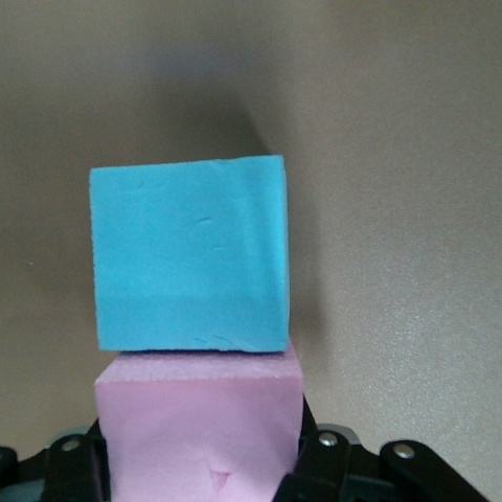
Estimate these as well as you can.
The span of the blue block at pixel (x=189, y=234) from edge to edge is 0.06m.
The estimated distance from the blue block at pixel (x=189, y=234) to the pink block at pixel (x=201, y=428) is 0.05m.
